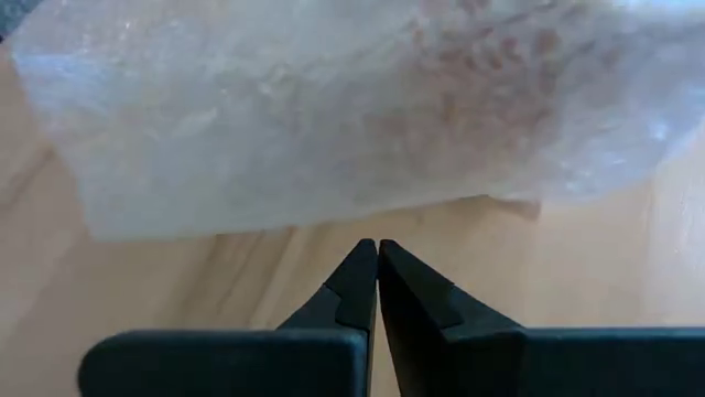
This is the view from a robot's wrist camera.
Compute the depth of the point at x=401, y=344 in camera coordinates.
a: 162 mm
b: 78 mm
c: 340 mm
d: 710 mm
b
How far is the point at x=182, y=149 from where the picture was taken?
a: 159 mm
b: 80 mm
a
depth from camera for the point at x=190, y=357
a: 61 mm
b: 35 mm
b
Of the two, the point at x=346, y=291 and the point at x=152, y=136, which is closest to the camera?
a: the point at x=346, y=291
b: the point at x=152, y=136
a
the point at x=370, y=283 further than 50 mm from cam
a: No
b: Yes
b
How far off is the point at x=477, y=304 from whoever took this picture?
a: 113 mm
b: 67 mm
b
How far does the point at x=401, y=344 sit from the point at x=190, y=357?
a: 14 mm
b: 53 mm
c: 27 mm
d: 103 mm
b
